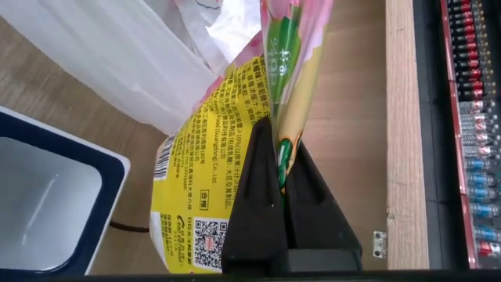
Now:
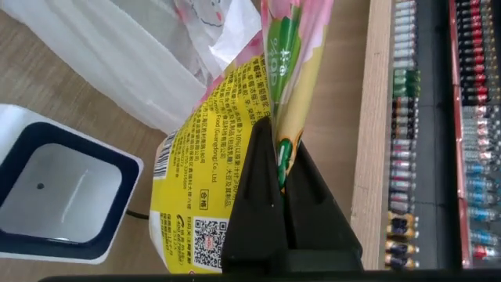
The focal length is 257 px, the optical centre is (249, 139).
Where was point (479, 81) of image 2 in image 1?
[474, 76]
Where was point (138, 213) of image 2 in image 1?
[128, 224]
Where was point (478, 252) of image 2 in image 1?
[483, 249]
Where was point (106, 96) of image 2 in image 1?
[84, 84]
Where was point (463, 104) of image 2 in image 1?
[460, 100]
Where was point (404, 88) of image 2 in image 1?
hidden
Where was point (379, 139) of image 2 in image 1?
[413, 126]
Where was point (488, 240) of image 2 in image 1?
[492, 236]
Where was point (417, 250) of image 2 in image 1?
hidden
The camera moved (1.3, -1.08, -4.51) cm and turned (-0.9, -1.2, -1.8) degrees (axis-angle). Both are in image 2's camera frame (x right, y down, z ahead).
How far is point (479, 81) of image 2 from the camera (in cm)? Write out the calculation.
Match in image 1: (474, 76)
Lens distortion: small
Corrected for the turn = (474, 76) rotated by (0.9, 1.2, 1.8) degrees = (487, 78)
Parallax in x = 487 - 479 = 8 px, too small to triangulate
Depth by eye ≈ 171.7 cm
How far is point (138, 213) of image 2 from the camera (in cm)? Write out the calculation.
Match in image 1: (128, 224)
Lens distortion: small
Corrected for the turn = (128, 224) rotated by (0.9, 1.2, 1.8) degrees = (133, 215)
Parallax in x = 133 - 138 = -5 px, too small to triangulate
Depth by eye ≈ 31.5 cm
